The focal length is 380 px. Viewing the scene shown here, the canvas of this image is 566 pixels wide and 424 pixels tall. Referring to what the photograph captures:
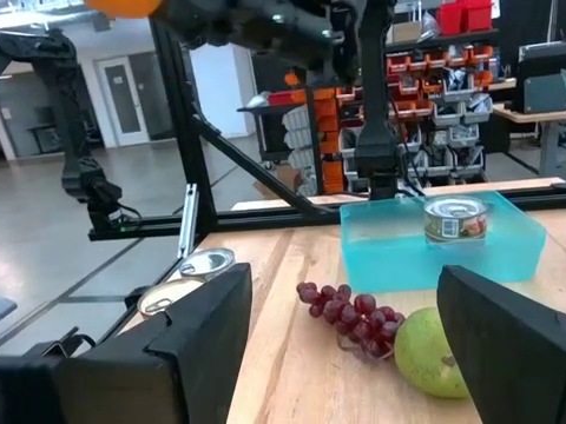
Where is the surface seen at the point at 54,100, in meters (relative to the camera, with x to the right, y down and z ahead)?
(-0.436, -0.213, 0.751)

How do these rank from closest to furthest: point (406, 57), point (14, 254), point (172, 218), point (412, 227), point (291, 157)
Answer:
point (412, 227) → point (172, 218) → point (406, 57) → point (291, 157) → point (14, 254)

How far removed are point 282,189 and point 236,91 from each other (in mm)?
4516

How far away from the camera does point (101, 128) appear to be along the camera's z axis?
539.3 centimetres

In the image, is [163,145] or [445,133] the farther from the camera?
[163,145]

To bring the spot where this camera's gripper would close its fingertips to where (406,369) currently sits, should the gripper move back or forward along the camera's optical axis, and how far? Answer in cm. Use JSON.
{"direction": "forward", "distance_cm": 21.0}

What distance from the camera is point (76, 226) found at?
384.3cm

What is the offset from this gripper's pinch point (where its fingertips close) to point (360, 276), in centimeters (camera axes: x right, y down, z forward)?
(8.3, 6.4, 37.9)

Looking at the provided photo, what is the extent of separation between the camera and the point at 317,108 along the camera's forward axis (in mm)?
2556

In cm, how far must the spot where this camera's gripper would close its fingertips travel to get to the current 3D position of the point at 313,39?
34.6

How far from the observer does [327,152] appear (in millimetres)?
2642

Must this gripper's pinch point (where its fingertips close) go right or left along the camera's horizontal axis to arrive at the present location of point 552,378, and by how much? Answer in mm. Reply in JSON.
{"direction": "right", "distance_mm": 27}

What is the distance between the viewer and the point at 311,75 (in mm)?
430

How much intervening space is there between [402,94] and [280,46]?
2.00 metres

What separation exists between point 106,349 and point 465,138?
7.511 ft

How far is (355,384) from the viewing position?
354 millimetres

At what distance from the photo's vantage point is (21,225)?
4114 mm

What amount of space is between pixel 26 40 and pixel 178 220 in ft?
1.41

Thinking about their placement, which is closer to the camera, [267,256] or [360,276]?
[360,276]

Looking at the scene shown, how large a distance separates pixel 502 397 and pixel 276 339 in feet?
1.25

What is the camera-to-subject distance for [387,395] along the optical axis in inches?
13.20

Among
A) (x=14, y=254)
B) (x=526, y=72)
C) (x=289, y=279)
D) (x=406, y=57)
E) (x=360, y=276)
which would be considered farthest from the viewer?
(x=14, y=254)

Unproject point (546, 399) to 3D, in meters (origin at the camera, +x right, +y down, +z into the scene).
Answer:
(0.044, 0.031, 0.060)

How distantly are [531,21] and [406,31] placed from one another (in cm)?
263.1

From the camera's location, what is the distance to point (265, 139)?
376.3 cm

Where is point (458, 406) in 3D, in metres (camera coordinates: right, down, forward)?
(0.148, 0.165, 0.311)

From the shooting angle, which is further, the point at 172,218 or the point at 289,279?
the point at 172,218
